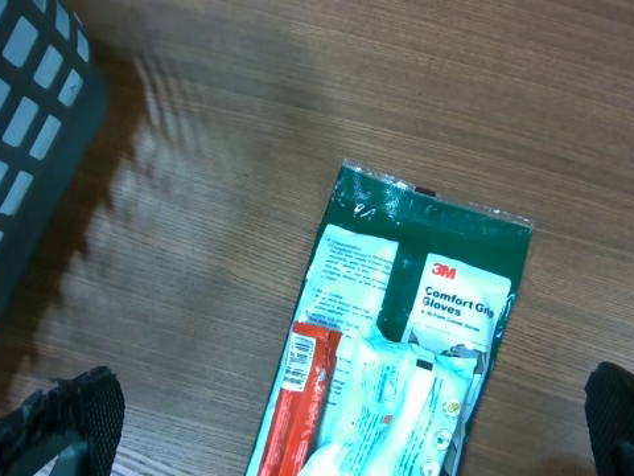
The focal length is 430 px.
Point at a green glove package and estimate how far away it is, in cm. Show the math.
Location: (418, 265)
Endpoints: (294, 317), (487, 375)
Size in pixels = √((487 - 294)² + (375 - 317)²) = 202 px
Actual size ≈ 13.4 cm
Depth = focal length · actual size / size in pixels = 430 · 13.4 / 202 = 28.5 cm
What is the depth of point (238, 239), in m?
0.299
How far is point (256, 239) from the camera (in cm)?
29.9
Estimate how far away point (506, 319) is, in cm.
29.3
